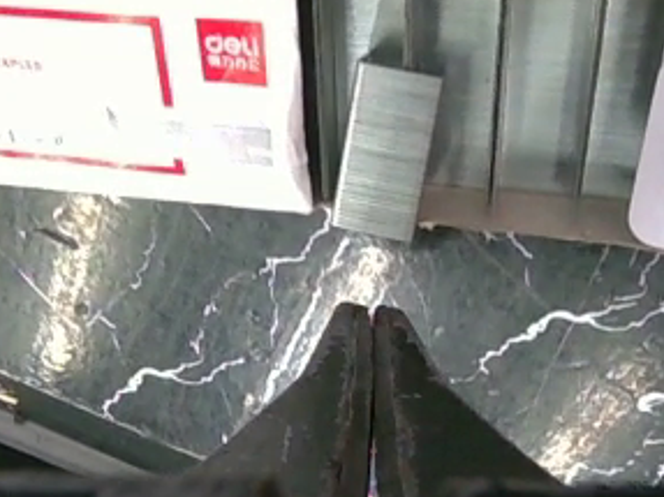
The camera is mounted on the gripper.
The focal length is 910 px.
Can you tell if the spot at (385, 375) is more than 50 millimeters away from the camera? Yep.
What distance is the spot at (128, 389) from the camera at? 20.0 centimeters.
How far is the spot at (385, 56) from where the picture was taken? 12.7 centimeters.
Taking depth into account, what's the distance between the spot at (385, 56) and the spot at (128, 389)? 10.6 centimeters.
